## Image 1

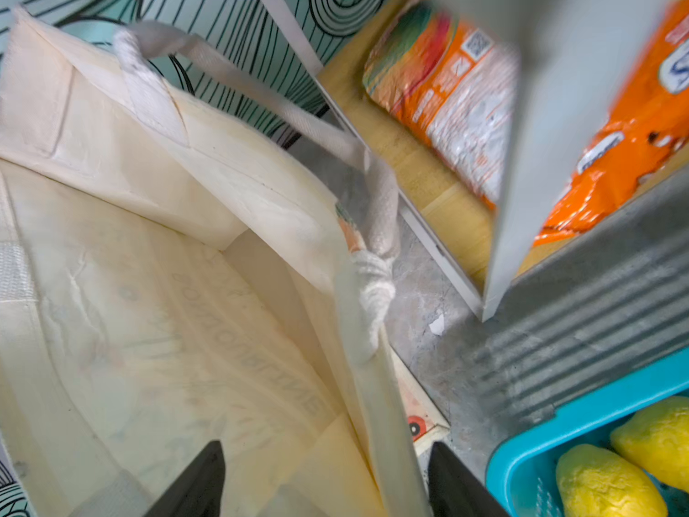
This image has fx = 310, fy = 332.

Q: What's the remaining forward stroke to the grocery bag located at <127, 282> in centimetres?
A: 16 cm
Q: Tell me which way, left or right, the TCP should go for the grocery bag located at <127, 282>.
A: left
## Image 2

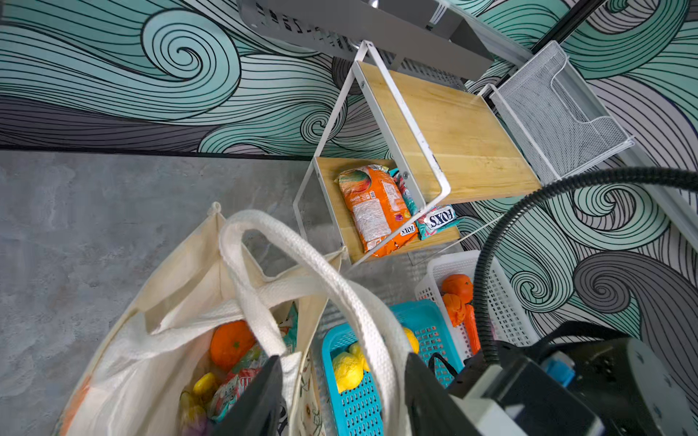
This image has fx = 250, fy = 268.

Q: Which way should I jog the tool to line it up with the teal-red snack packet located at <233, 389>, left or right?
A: left
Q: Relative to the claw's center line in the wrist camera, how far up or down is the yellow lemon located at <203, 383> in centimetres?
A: down 21 cm
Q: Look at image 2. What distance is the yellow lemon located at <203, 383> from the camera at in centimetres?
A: 30 cm
